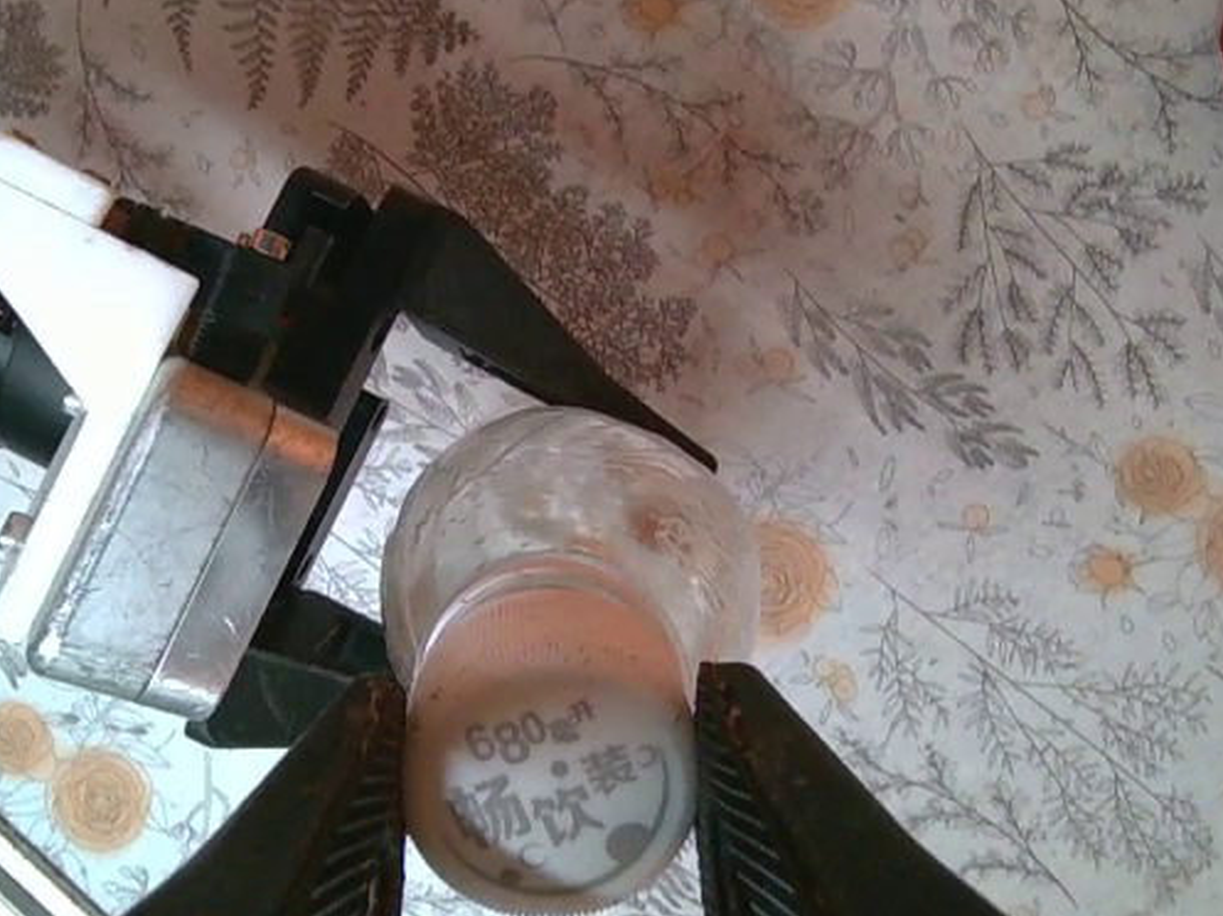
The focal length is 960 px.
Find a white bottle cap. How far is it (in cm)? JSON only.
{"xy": [549, 754], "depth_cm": 9.5}
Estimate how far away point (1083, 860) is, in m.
0.337
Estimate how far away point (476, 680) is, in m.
0.095
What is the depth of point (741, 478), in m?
0.347
